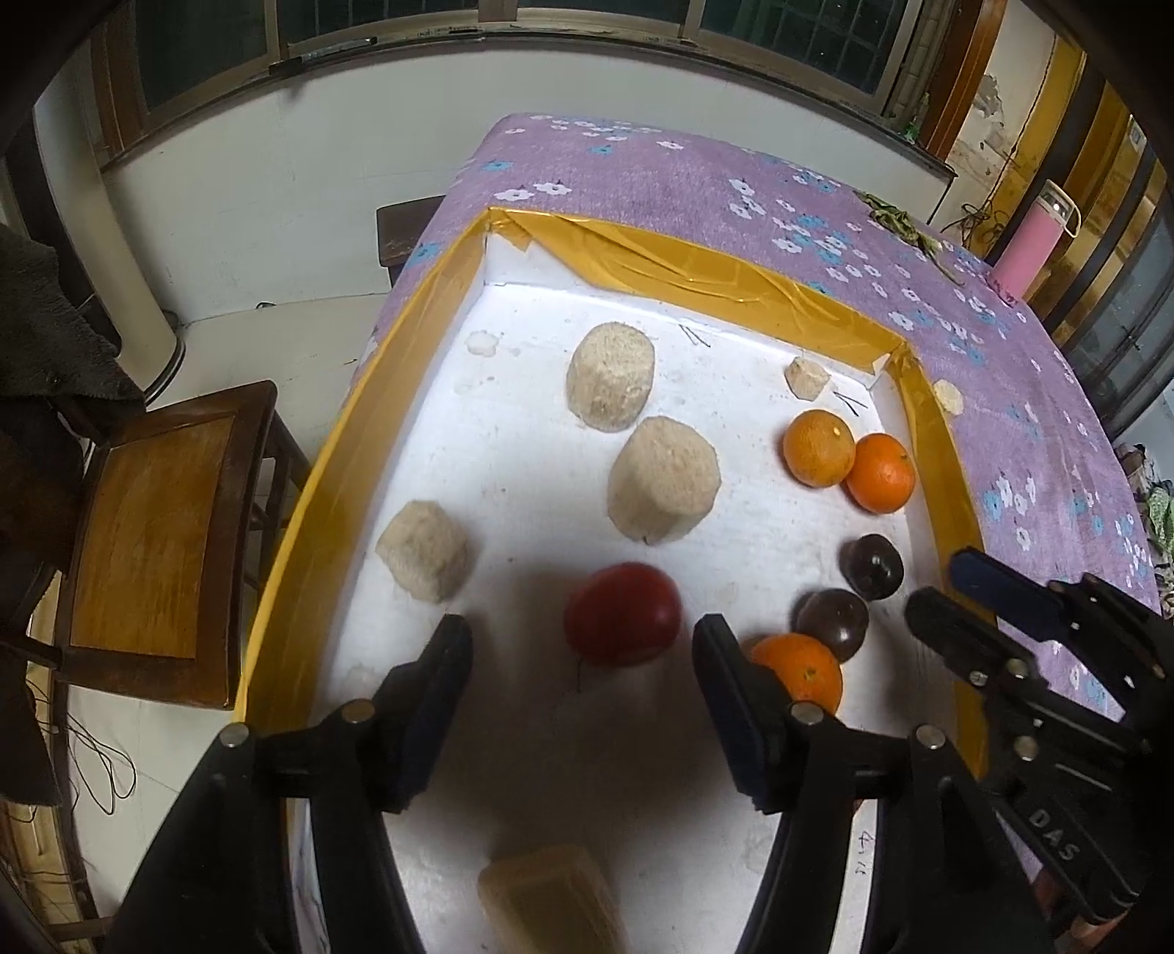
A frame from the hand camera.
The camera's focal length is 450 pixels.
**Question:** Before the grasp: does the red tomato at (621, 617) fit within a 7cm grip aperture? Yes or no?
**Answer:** Yes.

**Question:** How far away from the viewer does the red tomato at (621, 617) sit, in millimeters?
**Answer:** 109mm.

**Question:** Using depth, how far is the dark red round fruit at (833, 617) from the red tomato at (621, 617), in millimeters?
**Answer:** 75mm.

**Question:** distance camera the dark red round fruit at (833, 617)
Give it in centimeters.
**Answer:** 12.7cm.

